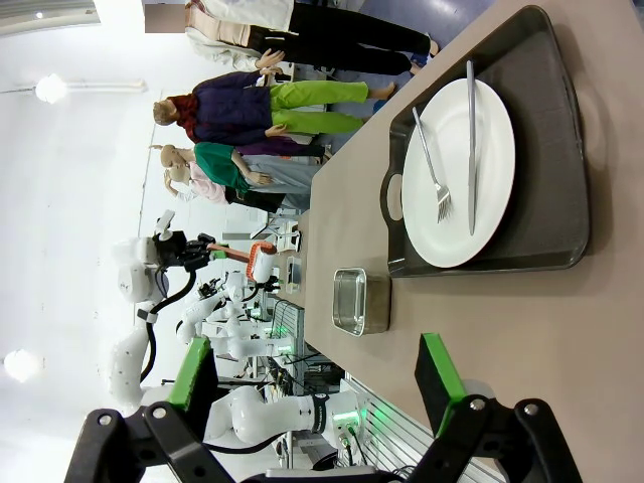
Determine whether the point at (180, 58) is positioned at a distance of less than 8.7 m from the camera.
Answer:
Yes
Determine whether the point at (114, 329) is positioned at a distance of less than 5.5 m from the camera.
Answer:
Yes
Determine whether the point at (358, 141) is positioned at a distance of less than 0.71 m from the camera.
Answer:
No
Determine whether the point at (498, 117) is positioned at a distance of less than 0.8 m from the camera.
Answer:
Yes
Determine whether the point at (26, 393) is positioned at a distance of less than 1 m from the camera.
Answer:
No
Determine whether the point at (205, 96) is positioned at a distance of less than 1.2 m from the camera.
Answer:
No
